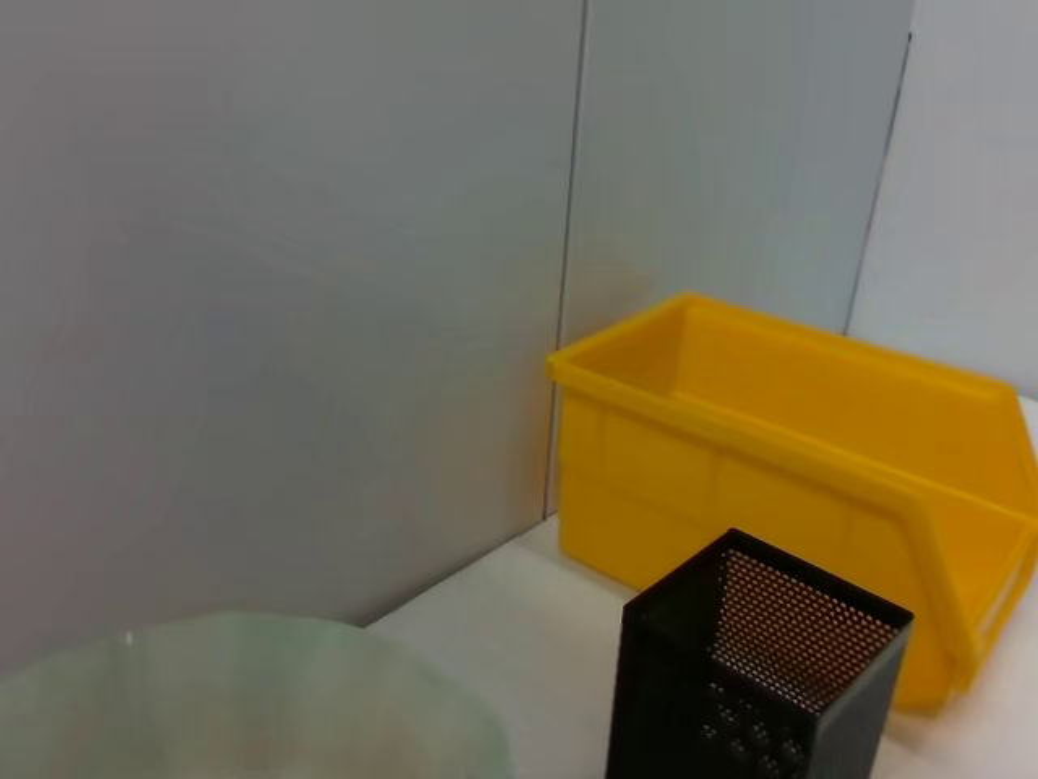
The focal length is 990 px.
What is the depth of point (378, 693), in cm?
37.9
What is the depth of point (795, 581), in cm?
36.4
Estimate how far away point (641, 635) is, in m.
0.329
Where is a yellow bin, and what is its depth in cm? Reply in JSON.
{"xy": [779, 422], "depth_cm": 57.2}
